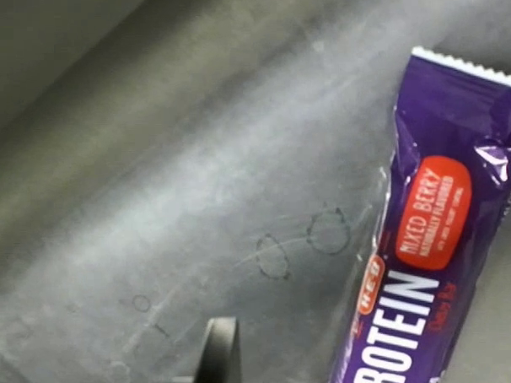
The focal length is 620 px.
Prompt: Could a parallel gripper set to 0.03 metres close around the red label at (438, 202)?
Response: yes

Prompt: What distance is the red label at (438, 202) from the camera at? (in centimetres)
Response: I'd say 19 centimetres.

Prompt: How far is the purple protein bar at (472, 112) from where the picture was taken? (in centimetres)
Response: It's roughly 18 centimetres from the lens.

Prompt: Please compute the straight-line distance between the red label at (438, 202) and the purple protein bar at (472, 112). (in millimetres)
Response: It's about 29 millimetres.

